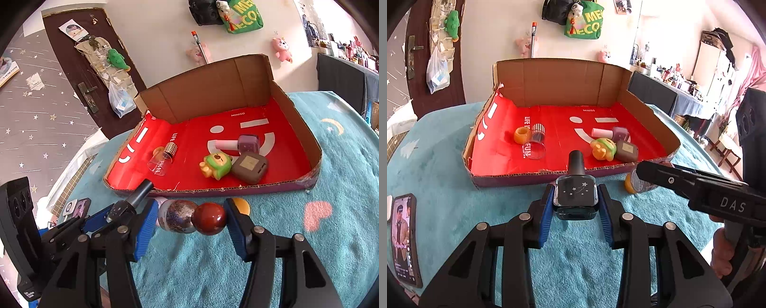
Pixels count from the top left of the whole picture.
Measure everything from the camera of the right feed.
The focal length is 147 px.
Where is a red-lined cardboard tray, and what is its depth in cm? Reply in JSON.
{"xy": [519, 178], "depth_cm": 17.4}
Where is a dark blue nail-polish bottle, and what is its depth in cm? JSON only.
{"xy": [576, 193], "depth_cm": 10.7}
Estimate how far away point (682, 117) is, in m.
1.666
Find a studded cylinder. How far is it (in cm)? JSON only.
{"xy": [538, 131], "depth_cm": 26.0}
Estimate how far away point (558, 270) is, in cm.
12.3
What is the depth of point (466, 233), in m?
0.127
